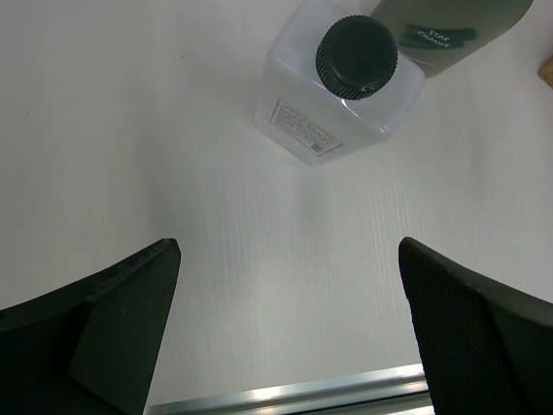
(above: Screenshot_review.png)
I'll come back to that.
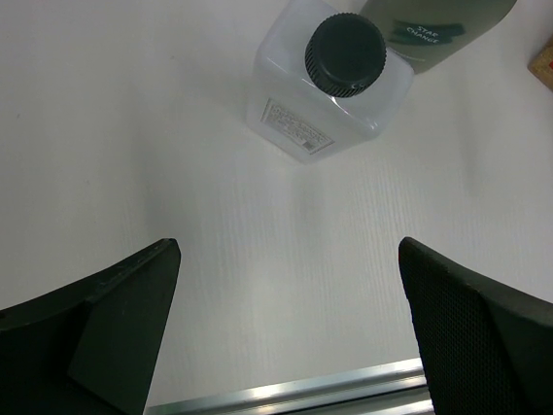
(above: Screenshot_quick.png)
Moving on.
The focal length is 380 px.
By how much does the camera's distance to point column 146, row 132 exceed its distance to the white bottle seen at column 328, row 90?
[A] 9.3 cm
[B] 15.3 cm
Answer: B
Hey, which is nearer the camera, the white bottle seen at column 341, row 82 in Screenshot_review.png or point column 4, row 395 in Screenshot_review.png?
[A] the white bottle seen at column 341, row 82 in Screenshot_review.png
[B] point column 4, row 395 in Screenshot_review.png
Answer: B
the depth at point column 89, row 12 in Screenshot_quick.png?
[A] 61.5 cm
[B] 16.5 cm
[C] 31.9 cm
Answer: C
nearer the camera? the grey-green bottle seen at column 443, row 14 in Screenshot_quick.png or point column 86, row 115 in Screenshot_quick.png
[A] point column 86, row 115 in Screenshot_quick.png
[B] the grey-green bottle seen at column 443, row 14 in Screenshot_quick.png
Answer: B
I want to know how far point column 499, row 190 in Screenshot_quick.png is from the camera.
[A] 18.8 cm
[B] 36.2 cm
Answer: B
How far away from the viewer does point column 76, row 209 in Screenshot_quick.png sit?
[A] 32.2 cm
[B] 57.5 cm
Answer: A
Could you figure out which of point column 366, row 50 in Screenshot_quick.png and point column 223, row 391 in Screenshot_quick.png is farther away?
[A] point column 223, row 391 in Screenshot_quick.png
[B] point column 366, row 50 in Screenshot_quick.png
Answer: A
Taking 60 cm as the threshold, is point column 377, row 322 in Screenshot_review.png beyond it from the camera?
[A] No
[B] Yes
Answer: A
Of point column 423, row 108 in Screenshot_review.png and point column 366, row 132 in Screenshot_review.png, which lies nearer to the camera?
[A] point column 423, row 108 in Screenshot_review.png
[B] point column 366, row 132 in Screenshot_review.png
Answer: B
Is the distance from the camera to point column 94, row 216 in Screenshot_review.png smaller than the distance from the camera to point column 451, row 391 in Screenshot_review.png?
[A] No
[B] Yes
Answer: A
